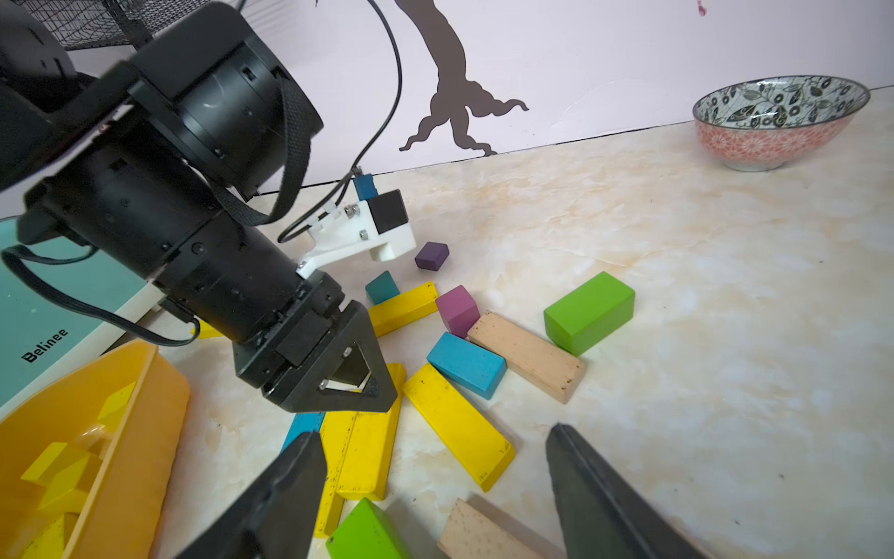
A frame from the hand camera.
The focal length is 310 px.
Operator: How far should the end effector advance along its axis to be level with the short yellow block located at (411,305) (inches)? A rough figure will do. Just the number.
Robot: 8
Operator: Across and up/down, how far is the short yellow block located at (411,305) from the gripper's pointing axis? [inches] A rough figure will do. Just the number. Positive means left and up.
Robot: [1, -3]
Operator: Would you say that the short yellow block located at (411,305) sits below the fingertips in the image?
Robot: no
